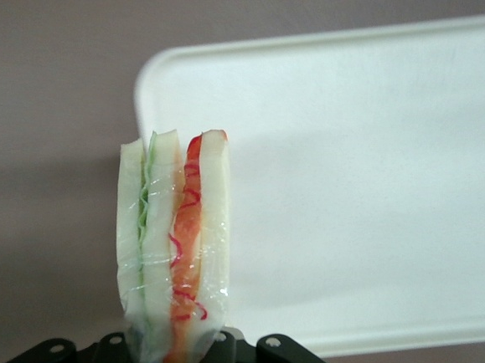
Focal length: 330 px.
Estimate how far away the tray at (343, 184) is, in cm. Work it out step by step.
Physical size ≈ 28.0 cm
Edge pixels: (307, 35), (340, 354)
Apparent size = √((340 − 307)² + (354 − 35)²) = 321 px
Depth = focal length × physical size ÷ apparent size = 330 × 28.0 ÷ 321 = 28.8 cm
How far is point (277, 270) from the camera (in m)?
0.283
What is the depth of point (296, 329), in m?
0.298
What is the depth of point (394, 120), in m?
0.254
